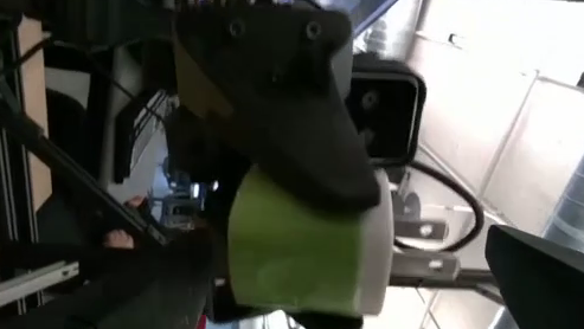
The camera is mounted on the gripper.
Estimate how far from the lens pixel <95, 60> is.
0.80 metres
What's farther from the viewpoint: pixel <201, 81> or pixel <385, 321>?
pixel <385, 321>
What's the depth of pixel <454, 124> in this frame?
3.44 metres
